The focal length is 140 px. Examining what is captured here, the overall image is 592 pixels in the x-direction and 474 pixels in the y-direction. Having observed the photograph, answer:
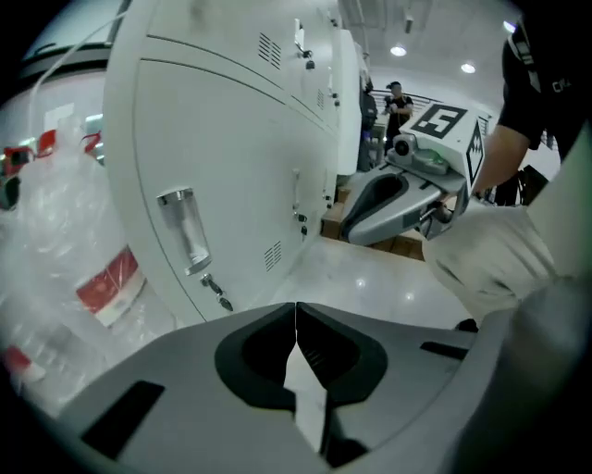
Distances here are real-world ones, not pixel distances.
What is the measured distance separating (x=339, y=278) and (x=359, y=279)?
3.17 inches

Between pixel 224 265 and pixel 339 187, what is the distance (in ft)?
3.233

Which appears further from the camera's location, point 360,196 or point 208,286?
point 208,286

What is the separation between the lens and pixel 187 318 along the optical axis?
18.4cm

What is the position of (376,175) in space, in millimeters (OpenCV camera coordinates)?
(101, -77, 155)

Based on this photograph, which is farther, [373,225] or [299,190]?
[299,190]

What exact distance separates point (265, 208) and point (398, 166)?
0.264 metres

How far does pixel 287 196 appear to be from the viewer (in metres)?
0.383

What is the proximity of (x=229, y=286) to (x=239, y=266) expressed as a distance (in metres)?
0.047

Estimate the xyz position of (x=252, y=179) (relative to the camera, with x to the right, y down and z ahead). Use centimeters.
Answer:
(-8.3, -10.9, 25.1)

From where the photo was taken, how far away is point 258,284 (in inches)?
14.31

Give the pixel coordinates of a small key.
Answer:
(219, 293)

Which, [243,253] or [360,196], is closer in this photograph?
[360,196]

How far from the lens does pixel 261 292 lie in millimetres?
386

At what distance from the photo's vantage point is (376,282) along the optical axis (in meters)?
0.497

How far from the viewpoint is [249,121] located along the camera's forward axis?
197 millimetres

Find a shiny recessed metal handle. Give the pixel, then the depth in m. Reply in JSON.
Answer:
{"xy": [184, 228], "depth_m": 0.160}

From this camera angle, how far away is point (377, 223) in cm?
12.3

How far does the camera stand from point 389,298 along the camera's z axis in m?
0.428
